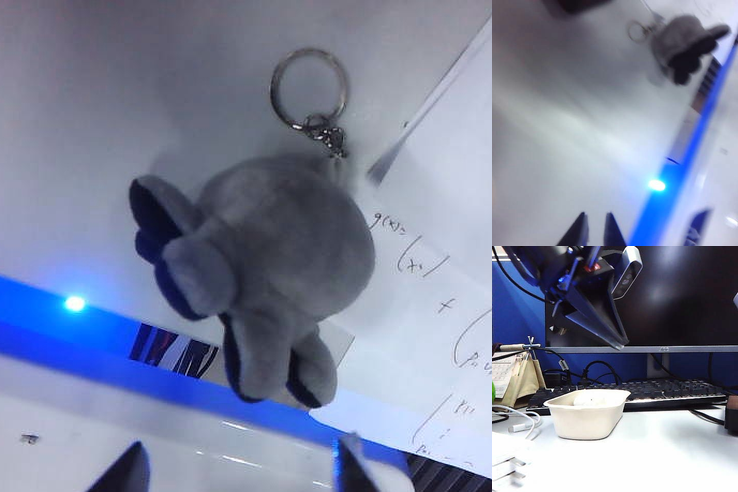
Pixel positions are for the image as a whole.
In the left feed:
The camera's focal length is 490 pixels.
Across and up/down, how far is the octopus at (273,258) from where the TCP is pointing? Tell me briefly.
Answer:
0.5 cm to the right and 1.4 cm up to line up with the octopus at (273,258).
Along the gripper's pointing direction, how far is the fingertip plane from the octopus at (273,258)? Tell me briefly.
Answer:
Estimated 4.7 cm.
